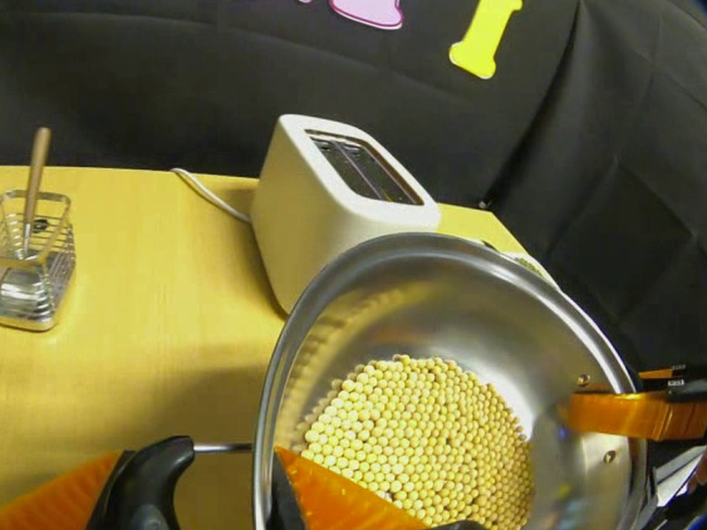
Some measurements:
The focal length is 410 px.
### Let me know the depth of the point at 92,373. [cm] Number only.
28.0

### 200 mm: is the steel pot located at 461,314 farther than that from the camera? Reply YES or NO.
YES

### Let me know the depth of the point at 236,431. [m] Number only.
0.308

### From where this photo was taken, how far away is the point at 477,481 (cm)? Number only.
19.4

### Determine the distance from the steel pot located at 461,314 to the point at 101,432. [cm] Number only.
27.9

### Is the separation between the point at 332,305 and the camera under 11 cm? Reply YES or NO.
NO

